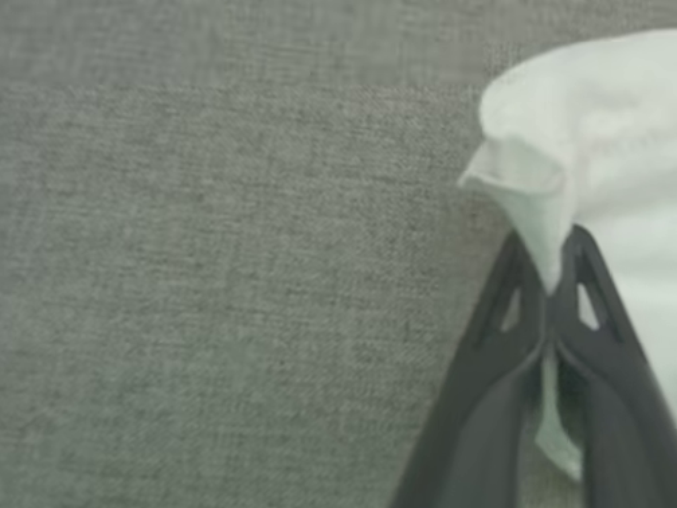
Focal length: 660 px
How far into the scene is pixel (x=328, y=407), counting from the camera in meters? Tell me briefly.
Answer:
It's 0.127 metres away.
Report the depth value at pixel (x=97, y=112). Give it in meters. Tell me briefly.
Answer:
Approximately 0.147 metres.
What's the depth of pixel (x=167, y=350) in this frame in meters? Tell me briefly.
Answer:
The depth is 0.133 metres.
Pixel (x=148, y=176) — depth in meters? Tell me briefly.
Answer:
Estimated at 0.142 metres.
